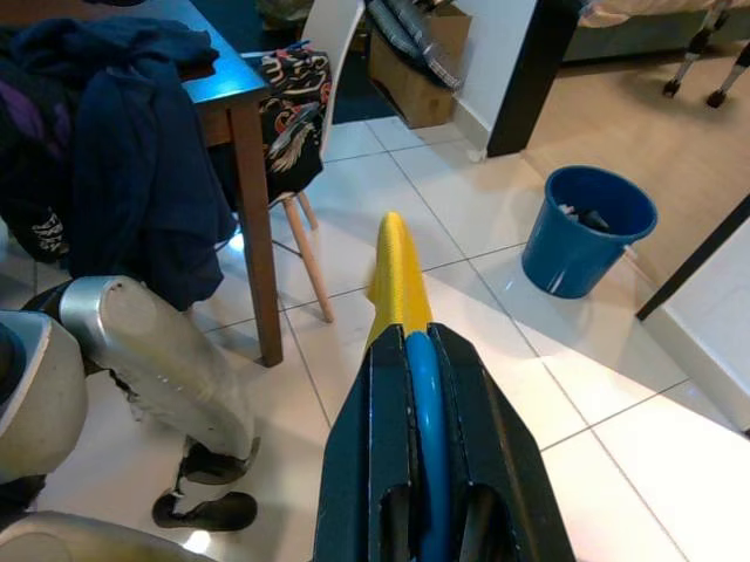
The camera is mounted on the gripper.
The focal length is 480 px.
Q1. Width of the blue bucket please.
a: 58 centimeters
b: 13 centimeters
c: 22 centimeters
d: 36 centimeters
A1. d

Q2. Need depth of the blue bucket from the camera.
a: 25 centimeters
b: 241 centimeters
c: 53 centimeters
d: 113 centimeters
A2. d

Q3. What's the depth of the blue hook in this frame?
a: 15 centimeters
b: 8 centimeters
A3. b

